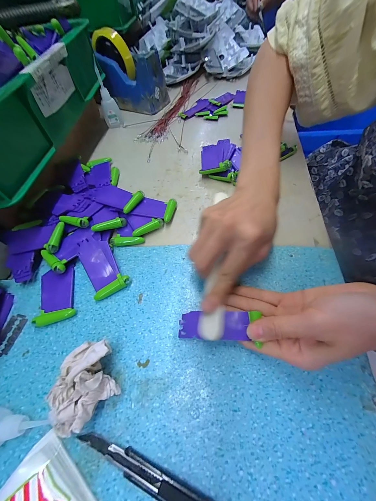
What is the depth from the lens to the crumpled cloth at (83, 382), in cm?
17.1
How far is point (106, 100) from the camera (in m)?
0.37
